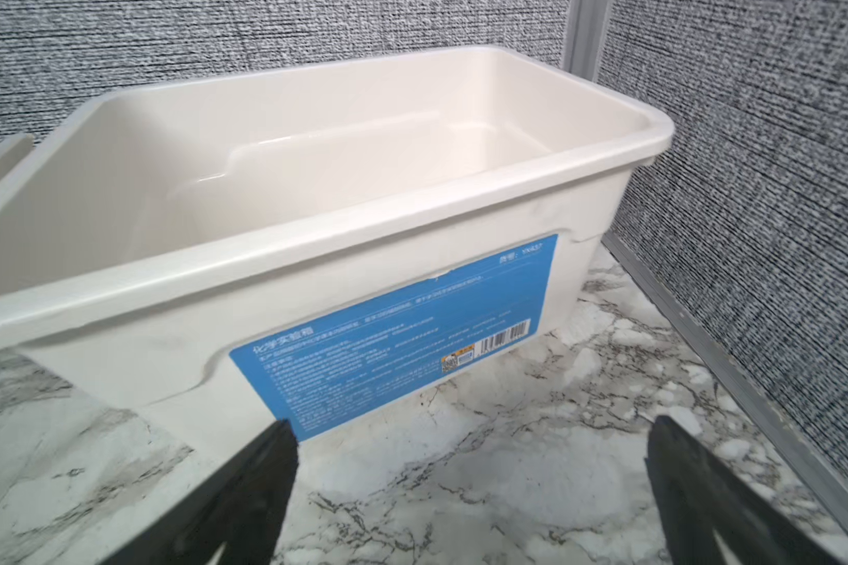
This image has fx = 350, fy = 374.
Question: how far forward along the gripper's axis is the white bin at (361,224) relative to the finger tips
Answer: Approximately 5.8 cm

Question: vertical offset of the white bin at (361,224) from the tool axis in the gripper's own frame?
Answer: Up: 3.4 cm

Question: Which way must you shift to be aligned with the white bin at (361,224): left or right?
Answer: Left

